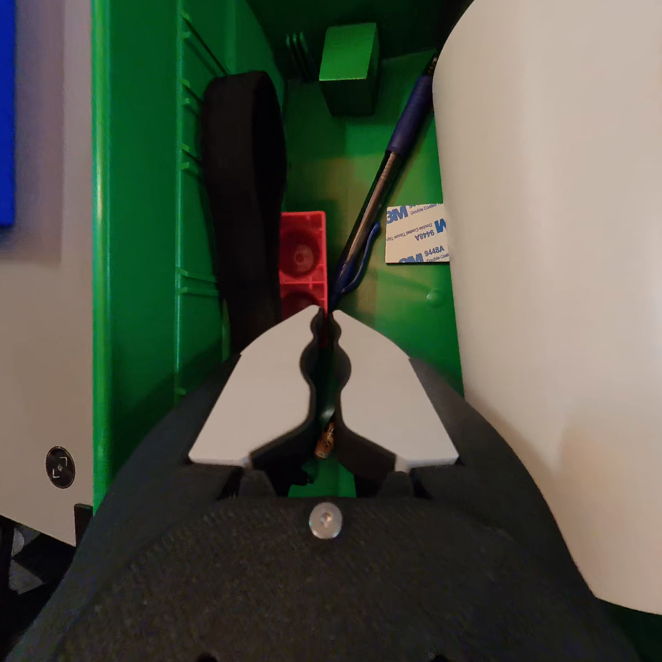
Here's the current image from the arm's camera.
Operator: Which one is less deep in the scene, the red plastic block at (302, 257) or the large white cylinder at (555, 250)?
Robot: the large white cylinder
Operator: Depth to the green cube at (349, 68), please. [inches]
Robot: 5.3 inches
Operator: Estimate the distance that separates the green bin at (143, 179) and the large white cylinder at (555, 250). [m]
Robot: 0.130 meters
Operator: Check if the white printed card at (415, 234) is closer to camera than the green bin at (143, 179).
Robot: no
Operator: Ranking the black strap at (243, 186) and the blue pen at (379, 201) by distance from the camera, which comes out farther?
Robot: the blue pen
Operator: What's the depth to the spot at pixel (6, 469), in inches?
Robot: 9.8 inches
